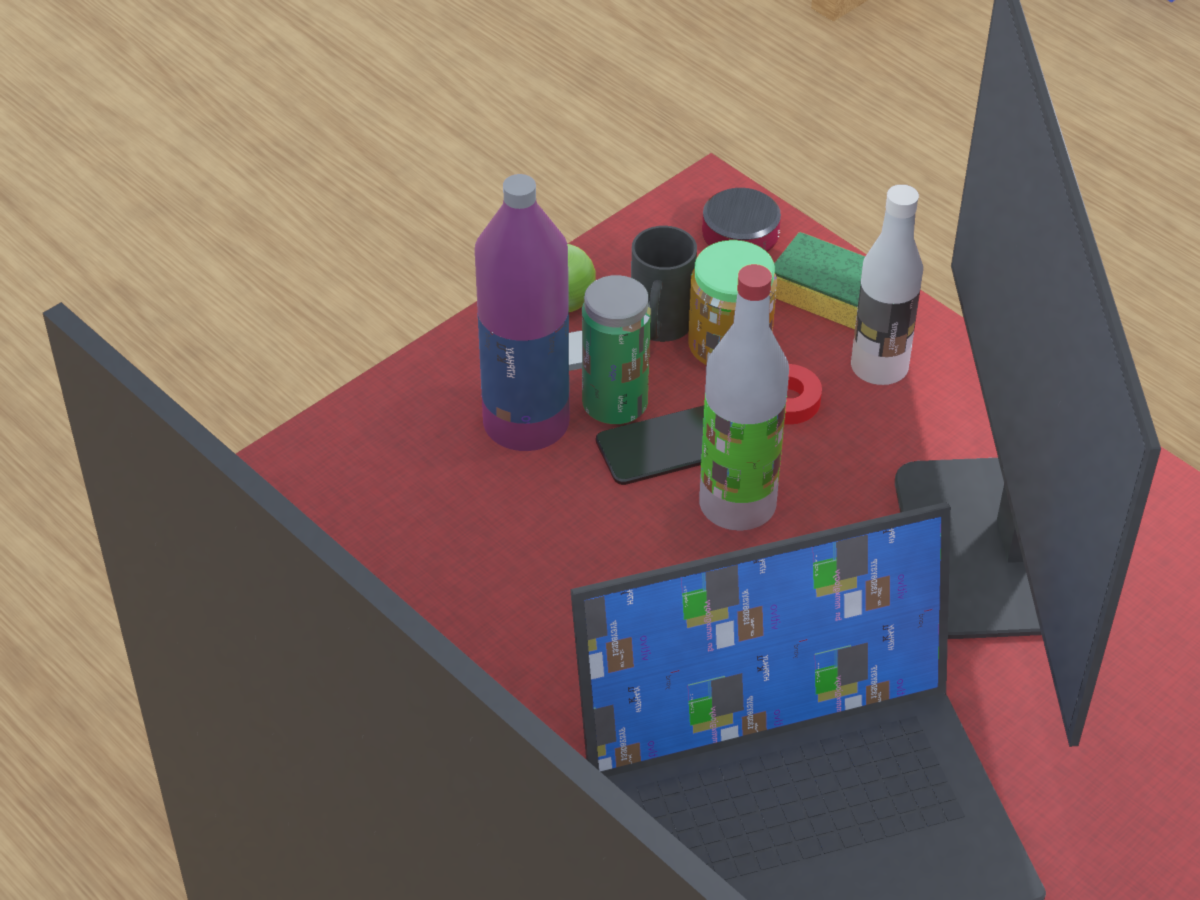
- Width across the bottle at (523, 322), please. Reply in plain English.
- Close to 0.09 m.
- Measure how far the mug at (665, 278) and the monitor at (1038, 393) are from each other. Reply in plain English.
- Estimated: 0.48 m.
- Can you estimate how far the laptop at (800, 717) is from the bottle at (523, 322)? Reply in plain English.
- Around 0.45 m, point to point.
